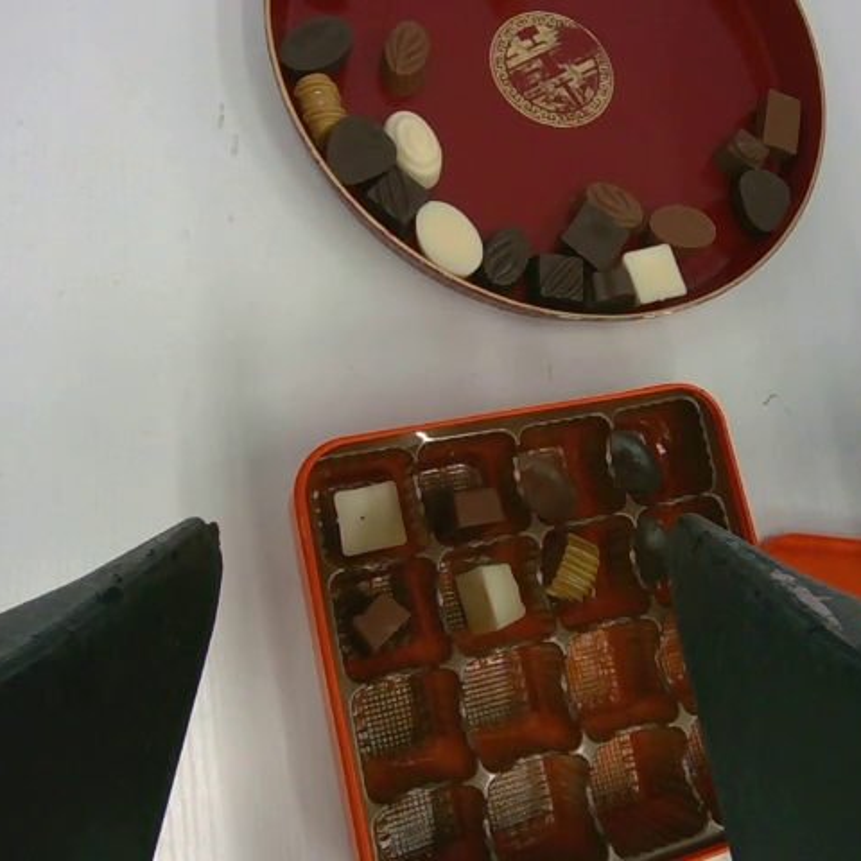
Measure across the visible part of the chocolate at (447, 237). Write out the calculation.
True size ≈ 3.8 cm
Edge pixels: (419, 209), (478, 268)
Apparent size = √((478 − 419)² + (268 − 209)²) = 83 px
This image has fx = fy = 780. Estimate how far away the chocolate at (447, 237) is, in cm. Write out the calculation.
Distance = focal length × true size ÷ apparent size = 780 × 3.8 ÷ 83 = 35.7 cm
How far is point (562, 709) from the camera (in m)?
0.328
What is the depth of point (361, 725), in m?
0.310
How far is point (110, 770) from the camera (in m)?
0.099
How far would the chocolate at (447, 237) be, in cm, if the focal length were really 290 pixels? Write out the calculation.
Distance = focal length × true size ÷ apparent size = 290 × 3.8 ÷ 83 = 13.3 cm
